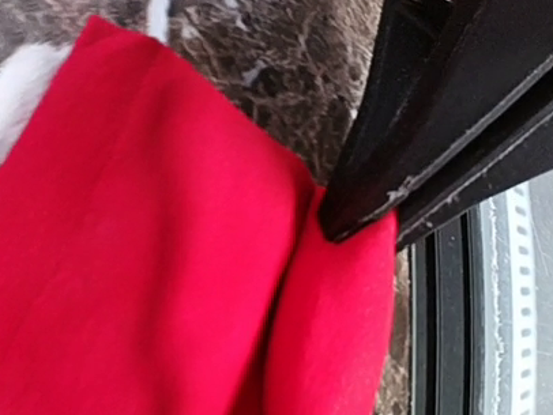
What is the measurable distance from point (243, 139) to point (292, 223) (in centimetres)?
2.2

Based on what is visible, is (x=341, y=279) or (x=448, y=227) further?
(x=448, y=227)

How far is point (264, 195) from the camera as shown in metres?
0.103

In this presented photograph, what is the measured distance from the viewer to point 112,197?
0.277 ft

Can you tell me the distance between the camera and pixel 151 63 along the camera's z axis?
9.3cm

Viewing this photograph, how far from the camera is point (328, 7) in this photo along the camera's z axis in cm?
14.9

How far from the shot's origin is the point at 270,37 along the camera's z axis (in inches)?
5.02

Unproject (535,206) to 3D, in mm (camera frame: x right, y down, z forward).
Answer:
(153, -2, 248)

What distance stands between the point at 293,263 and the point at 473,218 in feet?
0.398

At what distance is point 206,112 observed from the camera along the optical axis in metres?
0.097

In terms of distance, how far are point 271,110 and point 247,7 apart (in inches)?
1.24

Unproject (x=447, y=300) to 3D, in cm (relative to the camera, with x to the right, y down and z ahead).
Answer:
(6.5, 3.5, 16.7)

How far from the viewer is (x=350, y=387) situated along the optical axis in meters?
0.089

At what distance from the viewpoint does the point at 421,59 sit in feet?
0.352

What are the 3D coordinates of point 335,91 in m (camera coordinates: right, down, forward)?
(0.018, -0.036, 0.143)

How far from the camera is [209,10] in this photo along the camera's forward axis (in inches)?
4.50

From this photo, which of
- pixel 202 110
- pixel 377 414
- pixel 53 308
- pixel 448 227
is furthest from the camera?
pixel 448 227

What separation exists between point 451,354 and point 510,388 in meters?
0.060

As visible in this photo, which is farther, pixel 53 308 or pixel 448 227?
pixel 448 227

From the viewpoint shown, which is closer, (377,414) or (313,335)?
(313,335)

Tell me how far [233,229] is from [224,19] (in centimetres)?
5.9

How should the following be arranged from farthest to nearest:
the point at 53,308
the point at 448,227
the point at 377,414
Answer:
the point at 448,227 → the point at 377,414 → the point at 53,308

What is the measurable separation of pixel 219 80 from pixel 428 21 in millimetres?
54
